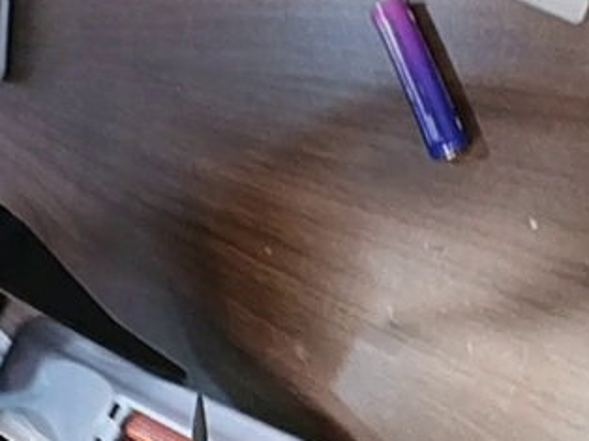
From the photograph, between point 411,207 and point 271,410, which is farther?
point 271,410

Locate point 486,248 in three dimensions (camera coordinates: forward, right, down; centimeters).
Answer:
(15.8, 4.9, 0.7)

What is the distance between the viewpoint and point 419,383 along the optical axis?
0.575 ft

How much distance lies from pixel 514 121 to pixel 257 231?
0.094 metres

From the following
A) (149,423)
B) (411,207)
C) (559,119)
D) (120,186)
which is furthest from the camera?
(120,186)

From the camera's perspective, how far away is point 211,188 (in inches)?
8.79

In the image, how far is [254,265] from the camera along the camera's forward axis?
21.2 cm

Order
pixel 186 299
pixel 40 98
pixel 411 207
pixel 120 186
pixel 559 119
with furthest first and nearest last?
pixel 40 98 > pixel 120 186 > pixel 186 299 > pixel 411 207 > pixel 559 119

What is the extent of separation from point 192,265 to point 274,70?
0.080 metres

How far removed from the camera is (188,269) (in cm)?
23.6

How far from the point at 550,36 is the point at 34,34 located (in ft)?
0.839

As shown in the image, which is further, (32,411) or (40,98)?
(40,98)

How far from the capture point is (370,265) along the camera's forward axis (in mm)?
183

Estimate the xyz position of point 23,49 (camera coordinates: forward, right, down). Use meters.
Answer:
(0.307, -0.142, -0.091)

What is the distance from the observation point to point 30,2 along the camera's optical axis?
0.298m

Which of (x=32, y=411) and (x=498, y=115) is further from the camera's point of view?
(x=32, y=411)

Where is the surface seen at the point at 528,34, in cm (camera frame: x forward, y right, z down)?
(14.4, 5.8, -4.4)

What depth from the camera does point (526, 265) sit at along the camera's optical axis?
0.152 metres

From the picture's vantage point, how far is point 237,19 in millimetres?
205

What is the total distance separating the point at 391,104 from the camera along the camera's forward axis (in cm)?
17.2

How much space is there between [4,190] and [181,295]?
0.528 ft

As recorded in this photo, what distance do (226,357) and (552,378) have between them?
4.71 inches

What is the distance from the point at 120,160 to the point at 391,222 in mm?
130
